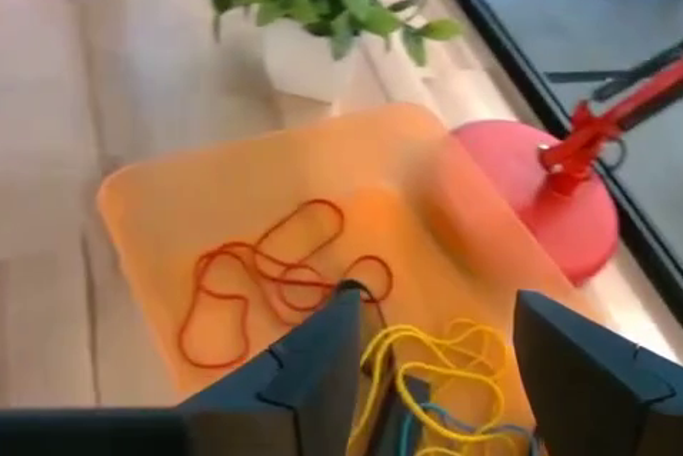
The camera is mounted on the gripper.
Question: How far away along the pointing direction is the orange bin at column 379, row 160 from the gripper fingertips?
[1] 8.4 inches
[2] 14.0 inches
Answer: 1

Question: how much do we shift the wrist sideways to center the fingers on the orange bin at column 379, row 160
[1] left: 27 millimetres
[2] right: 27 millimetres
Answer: 1

